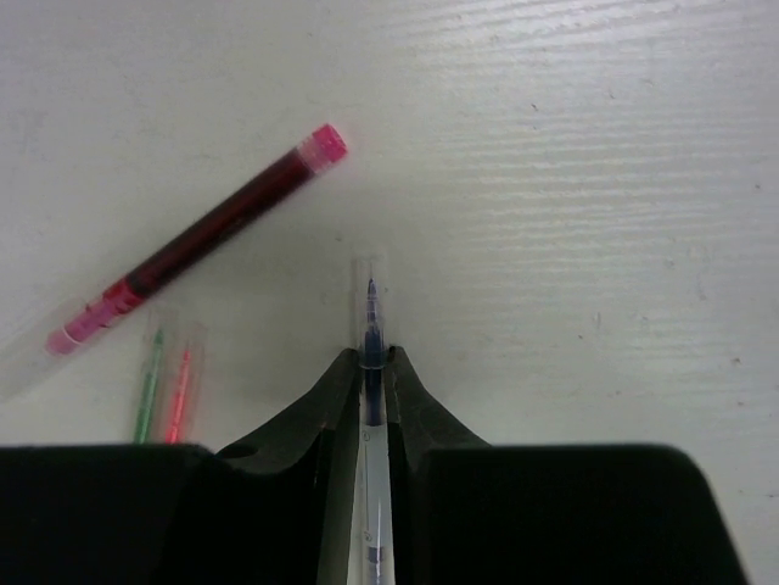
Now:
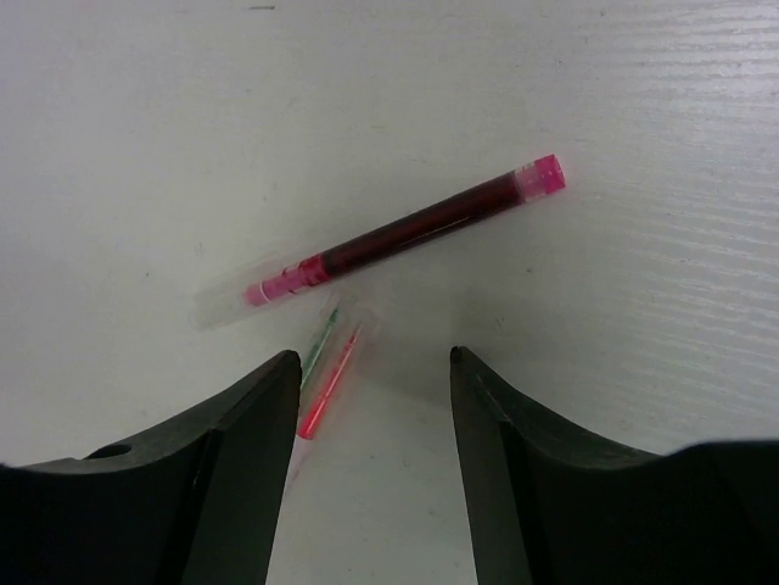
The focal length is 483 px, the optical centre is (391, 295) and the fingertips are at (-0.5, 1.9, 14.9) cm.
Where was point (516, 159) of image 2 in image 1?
[297, 135]
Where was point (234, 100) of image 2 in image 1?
out of view
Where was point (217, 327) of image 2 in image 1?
[27, 390]
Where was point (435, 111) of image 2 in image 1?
[203, 101]
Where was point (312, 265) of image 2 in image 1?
[117, 291]
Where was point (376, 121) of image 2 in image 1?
[144, 122]
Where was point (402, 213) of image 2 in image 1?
[200, 213]
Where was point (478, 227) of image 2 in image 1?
[280, 208]
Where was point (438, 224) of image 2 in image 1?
[240, 215]
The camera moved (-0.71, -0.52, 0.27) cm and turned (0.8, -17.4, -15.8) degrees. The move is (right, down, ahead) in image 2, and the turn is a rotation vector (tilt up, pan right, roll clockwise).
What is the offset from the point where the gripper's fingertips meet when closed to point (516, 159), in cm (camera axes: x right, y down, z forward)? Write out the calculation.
Same point in image 1: (297, 135)
Lens distortion: small
With the camera's turn undone = (297, 135) rotated by (-0.8, 17.4, 15.8) degrees = (489, 143)
Parallax in x = 489 − 516 = -27 px
Pixels from centre = 489 − 391 = 98 px
Depth = (focal length × move right − pixels from centre × move ahead) / parallax = (483 × (-0.71) − 98 × 0.27) / (-27) = (-342.93 − 26.46) / (-27) = -369.39 / (-27) = 13.7 cm
Right of the camera = (x − centre x) × depth / focal length = (516 − 391) × 13.7 / 483 = 3.5 cm
Down from the camera = (y − centre y) × depth / focal length = (159 − 295) × 13.7 / 483 = -3.9 cm
From the fingertips = (right, down, depth) − fingertips = (3.5, -3.9, 13.7) − (-0.5, 1.9, 14.9) = (4.0, -5.8, -1.2) cm
Between the fingers? no
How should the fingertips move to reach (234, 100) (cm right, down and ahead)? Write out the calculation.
Same point in image 1: out of view, so can't triangulate
Depth by eye ≈ 16.2 cm
Right of the camera = (x − centre x) × depth / focal length = (234 − 391) × 16.2 / 483 = -5.3 cm
Down from the camera = (y − centre y) × depth / focal length = (100 − 295) × 16.2 / 483 = -6.5 cm
From the fingertips = (right, down, depth) − fingertips = (-5.3, -6.5, 16.2) − (-0.5, 1.9, 14.9) = (-4.8, -8.4, 1.3) cm
Between the fingers? no
